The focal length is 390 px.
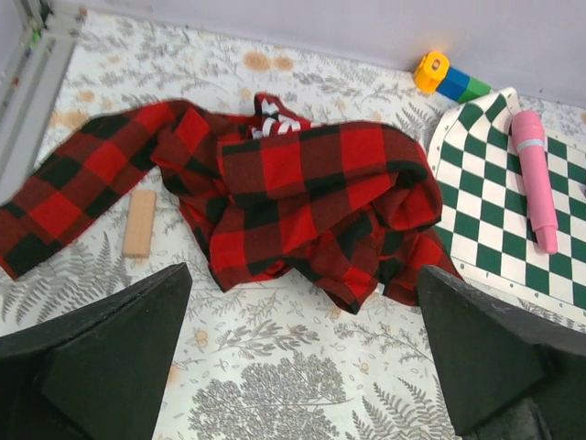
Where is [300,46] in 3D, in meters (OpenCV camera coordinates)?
(0.012, -0.272, 0.618)

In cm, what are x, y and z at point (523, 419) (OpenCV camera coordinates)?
(4.5, 3.9, 7.4)

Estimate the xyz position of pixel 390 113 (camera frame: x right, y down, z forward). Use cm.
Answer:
(14.9, -16.2, 59.6)

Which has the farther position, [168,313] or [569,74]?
[569,74]

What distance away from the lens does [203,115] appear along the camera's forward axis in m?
0.436

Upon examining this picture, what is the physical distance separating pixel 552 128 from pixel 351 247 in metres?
0.519

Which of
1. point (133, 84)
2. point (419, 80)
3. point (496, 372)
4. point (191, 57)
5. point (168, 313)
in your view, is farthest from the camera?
point (419, 80)

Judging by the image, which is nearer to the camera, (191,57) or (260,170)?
(260,170)

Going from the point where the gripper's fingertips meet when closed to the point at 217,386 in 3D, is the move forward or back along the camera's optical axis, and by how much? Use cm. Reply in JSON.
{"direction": "forward", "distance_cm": 23.3}

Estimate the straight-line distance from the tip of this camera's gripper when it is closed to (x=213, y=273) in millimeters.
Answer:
275

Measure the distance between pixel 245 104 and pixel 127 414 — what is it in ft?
1.608

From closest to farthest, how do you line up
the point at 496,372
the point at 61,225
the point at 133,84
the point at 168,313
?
the point at 496,372 < the point at 168,313 < the point at 61,225 < the point at 133,84

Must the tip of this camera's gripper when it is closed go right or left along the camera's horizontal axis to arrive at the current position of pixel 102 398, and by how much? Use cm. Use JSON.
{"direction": "left", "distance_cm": 4.6}

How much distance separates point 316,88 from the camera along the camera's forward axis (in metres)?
0.586

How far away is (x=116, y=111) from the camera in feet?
1.623

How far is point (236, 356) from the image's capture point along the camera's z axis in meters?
0.398

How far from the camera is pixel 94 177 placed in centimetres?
42.7

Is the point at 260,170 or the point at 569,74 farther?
the point at 569,74

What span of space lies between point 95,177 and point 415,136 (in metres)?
0.433

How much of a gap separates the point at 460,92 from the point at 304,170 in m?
0.393

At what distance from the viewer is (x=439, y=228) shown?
52.0 centimetres

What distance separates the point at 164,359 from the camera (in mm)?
127

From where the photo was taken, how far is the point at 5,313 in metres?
0.373

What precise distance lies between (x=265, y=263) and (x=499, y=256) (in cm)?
33.2

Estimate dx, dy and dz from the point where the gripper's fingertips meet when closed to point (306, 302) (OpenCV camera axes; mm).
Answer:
(12, 71, 289)

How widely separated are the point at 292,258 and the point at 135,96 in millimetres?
305

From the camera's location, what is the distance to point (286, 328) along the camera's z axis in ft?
1.378
